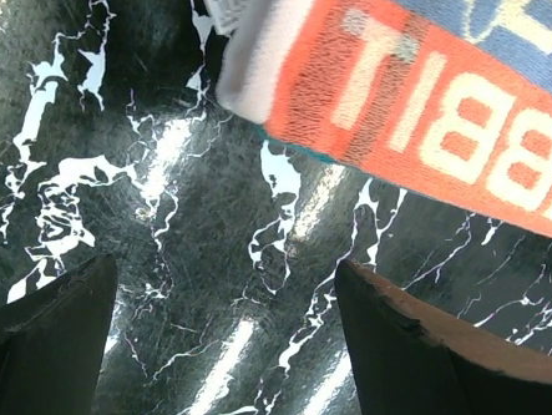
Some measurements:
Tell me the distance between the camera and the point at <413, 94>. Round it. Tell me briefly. It's about 7 in away.
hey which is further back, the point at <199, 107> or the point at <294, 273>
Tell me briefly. The point at <294, 273> is more distant.
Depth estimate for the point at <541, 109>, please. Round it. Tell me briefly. 8 in or so.
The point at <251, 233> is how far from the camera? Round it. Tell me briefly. 9 in, roughly.
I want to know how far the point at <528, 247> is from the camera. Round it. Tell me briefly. The camera is 11 in from the point at <528, 247>.
